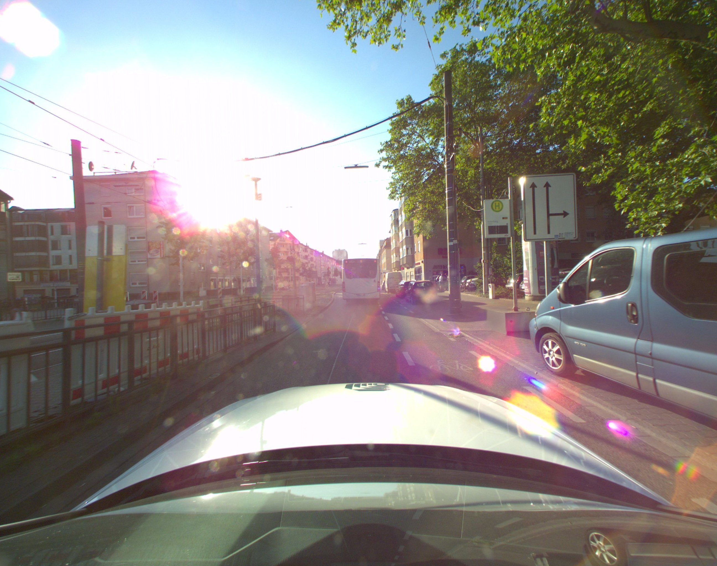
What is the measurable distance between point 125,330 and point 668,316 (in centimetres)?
593

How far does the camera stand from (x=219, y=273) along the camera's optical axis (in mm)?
43171

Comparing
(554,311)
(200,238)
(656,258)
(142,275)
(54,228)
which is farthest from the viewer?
(54,228)

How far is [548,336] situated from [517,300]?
3.20 m

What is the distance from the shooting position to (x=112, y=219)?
31.7 meters

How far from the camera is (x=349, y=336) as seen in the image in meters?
7.55

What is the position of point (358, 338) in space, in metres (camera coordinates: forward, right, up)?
(7.27, -0.12, -1.52)

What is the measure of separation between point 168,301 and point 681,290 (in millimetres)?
37828

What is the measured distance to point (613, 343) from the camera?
3.11 metres

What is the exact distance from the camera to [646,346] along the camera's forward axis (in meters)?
2.73

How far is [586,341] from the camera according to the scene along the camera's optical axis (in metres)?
3.48

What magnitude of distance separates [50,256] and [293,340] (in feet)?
252

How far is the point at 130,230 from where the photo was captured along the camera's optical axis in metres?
31.8

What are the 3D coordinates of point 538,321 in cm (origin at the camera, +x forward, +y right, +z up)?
(439, 286, -64)

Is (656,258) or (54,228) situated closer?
(656,258)

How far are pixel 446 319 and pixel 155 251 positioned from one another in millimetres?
35555

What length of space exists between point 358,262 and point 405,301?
15.7 feet

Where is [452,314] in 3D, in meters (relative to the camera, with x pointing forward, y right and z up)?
(10.92, 3.63, -1.34)

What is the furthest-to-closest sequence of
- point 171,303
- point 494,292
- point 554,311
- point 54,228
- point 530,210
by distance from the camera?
point 54,228 → point 171,303 → point 494,292 → point 530,210 → point 554,311

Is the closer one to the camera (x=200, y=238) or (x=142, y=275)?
(x=200, y=238)

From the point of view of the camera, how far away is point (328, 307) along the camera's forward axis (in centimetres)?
1627

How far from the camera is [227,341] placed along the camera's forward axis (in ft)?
21.2

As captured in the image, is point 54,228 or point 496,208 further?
point 54,228
